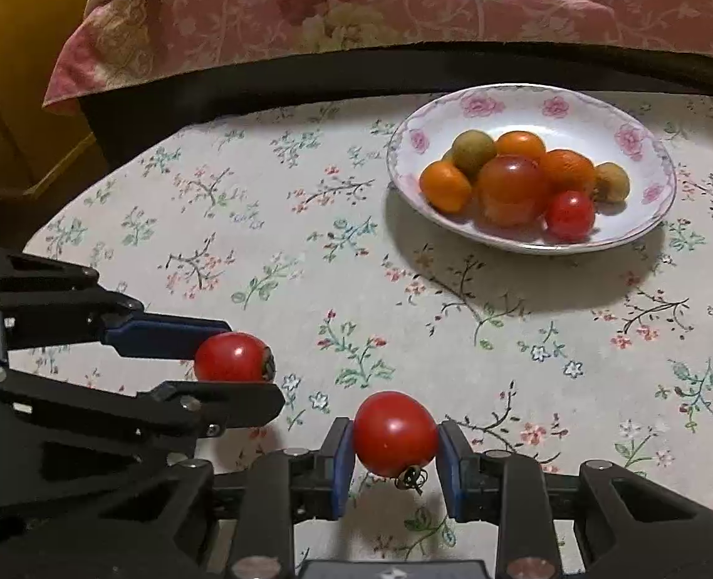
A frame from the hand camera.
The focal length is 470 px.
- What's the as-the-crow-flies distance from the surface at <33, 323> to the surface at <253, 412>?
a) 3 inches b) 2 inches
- a
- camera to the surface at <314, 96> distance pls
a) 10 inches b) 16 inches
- b
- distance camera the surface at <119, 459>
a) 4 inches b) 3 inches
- a
